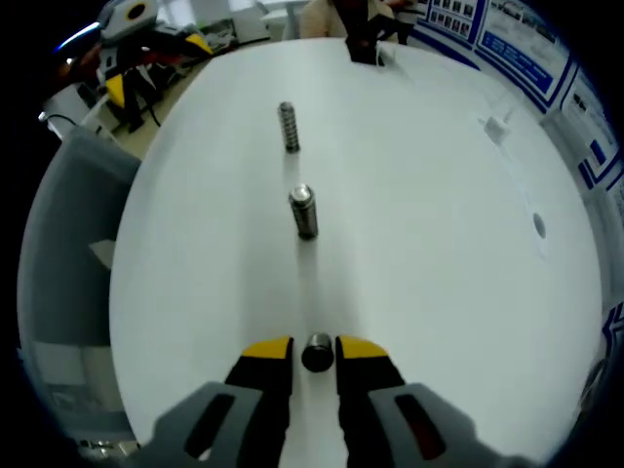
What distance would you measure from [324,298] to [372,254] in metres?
0.051

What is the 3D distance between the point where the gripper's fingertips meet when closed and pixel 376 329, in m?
0.044

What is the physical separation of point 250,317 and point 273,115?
9.28 inches

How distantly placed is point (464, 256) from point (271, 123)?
0.259m

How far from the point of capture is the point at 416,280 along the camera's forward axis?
0.148 metres

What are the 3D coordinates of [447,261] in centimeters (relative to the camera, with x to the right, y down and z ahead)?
(11.5, 1.8, 15.2)

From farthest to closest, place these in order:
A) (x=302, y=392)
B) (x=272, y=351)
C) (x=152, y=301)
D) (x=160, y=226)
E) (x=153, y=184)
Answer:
1. (x=153, y=184)
2. (x=160, y=226)
3. (x=152, y=301)
4. (x=302, y=392)
5. (x=272, y=351)

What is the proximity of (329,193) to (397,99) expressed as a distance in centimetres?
21.4

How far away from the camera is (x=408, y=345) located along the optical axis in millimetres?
131

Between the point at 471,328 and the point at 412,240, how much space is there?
0.327ft

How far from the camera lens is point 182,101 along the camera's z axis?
0.277 metres

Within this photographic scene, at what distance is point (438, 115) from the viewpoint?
0.744ft

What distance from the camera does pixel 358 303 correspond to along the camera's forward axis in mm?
145

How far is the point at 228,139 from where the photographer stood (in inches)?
8.38

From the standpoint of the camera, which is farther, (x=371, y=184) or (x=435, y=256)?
(x=371, y=184)

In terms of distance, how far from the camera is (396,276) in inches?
5.92

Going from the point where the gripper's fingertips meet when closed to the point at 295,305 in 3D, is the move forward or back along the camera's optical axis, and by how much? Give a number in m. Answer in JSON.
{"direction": "forward", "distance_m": 0.020}

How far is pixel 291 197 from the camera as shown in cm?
11.4

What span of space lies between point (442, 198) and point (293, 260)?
0.156 meters

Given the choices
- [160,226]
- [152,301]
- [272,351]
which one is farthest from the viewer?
[160,226]

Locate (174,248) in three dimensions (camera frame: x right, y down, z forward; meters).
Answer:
(-0.137, 0.006, 0.165)

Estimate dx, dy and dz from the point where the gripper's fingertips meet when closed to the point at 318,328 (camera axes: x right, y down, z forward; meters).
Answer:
(-0.002, 0.001, 0.014)

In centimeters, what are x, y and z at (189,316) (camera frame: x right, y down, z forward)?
(-10.7, 6.4, 14.3)

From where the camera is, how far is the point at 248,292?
0.492 feet

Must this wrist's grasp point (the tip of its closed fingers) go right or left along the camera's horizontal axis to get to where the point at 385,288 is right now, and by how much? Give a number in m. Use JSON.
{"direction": "right", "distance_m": 0.050}

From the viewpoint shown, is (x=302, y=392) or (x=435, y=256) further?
(x=435, y=256)

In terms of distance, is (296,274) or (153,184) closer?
(296,274)
